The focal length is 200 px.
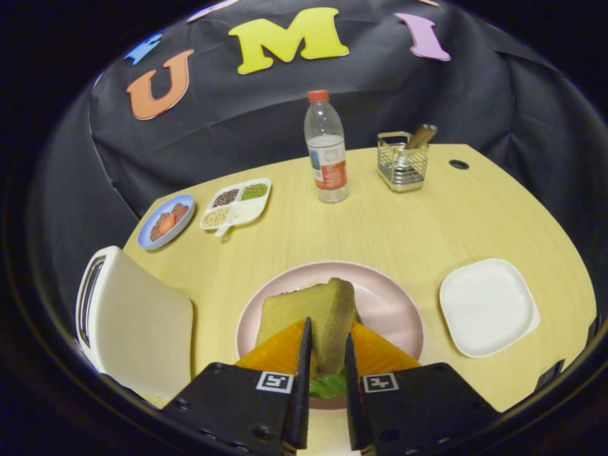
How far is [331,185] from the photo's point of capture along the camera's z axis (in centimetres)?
36.1

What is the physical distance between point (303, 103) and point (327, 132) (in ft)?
1.310

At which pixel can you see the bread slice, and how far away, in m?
[334, 315], 0.119 m

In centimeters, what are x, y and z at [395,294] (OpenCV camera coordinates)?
(10.0, 8.6, 20.1)

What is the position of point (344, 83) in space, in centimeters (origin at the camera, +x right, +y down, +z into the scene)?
(10.3, -54.0, 48.8)

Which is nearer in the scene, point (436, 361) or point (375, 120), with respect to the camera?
point (436, 361)

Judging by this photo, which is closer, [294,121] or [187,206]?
[187,206]

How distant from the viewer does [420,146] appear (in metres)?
0.271

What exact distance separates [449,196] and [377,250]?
0.226 metres

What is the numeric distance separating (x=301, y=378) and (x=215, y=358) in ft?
0.733

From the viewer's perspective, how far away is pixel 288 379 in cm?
6.2

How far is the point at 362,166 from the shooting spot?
0.492 meters

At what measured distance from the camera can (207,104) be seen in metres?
0.509

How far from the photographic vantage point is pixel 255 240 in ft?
1.189

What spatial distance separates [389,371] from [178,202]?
0.650 m

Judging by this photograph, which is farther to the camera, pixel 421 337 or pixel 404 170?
pixel 404 170

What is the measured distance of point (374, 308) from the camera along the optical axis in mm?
206

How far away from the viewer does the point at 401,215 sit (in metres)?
0.328
